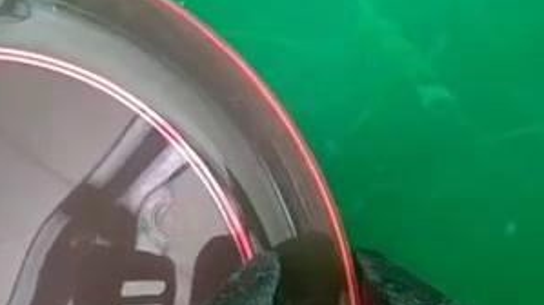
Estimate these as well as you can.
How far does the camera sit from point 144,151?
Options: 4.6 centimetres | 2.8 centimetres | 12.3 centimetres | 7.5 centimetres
12.3 centimetres
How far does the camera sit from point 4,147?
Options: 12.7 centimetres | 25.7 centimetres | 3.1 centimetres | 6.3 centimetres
12.7 centimetres
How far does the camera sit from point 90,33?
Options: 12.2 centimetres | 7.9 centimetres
12.2 centimetres
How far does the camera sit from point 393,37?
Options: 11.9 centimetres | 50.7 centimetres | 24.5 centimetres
11.9 centimetres
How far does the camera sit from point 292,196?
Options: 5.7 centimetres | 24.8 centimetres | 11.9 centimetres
11.9 centimetres
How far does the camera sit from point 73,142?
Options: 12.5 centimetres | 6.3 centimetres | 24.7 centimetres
12.5 centimetres
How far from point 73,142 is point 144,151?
1.6 centimetres
